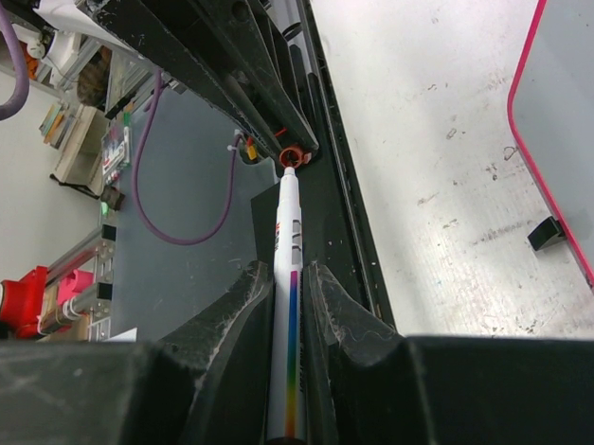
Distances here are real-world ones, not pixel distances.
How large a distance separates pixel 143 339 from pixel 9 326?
17.39 inches

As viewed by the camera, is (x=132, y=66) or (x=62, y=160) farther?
(x=62, y=160)

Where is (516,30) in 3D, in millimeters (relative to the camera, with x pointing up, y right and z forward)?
(179, 205, 379)

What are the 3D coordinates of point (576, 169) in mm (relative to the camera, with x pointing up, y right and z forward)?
(34, 179, 261)

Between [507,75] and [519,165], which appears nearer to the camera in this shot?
[519,165]

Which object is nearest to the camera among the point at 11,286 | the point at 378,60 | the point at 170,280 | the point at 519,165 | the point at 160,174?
the point at 519,165

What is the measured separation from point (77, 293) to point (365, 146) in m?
0.687

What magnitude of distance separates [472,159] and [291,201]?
0.868 ft

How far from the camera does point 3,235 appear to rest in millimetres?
2201

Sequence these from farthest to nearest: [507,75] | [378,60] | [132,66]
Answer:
[132,66]
[378,60]
[507,75]

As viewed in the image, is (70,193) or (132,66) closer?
(132,66)

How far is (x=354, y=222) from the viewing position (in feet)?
1.463

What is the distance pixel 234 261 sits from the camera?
55.3 cm

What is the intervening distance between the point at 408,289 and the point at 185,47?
0.928 feet

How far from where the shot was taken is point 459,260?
1.172 feet

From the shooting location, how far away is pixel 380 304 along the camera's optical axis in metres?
0.398

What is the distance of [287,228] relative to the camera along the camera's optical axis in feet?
0.514

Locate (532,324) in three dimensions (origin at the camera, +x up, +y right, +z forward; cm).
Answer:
(-7.7, 17.8, 30.8)

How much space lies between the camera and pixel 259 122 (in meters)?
0.221

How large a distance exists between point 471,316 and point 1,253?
8.193 ft

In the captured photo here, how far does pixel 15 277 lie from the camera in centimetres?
215.0

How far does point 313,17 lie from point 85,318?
0.699 meters

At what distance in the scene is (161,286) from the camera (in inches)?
25.76
